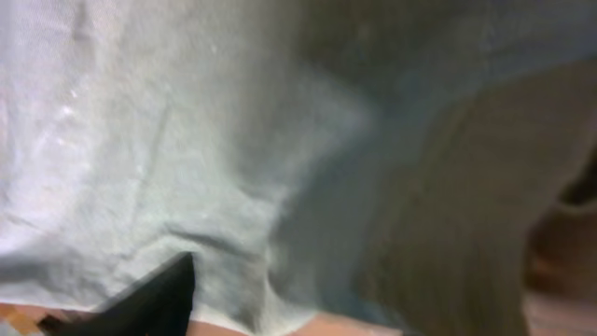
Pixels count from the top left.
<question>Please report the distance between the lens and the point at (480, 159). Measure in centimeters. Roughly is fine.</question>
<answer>Approximately 8 centimeters.</answer>
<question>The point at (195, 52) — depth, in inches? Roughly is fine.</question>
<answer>Approximately 4 inches.</answer>
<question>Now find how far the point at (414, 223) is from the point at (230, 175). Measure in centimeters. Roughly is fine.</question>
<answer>Approximately 7 centimeters.</answer>
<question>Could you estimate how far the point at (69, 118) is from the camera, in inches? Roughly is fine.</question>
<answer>Approximately 6 inches.</answer>
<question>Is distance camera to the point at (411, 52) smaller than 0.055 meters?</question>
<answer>No.</answer>
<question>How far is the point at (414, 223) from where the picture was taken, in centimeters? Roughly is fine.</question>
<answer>Approximately 9 centimeters.</answer>
